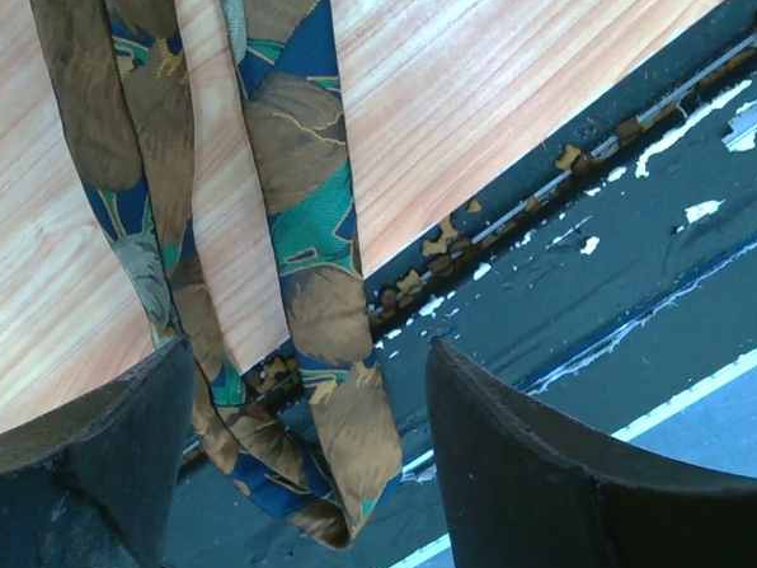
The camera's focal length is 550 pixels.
Moving forward 10 cm along where it's aimed, does the hand stay short of the woven necktie?
[A] No
[B] Yes
A
For the woven necktie, what's the left/right correction for the gripper?
[A] left by 5.1 cm
[B] right by 5.1 cm
A
